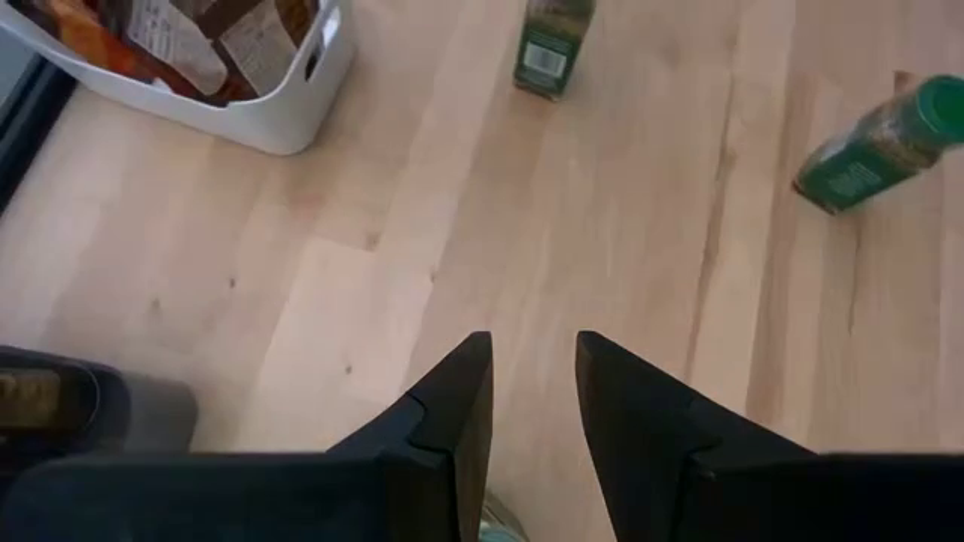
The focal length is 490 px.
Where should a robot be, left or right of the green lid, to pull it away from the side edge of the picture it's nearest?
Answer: left
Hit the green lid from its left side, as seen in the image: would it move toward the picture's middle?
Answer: no
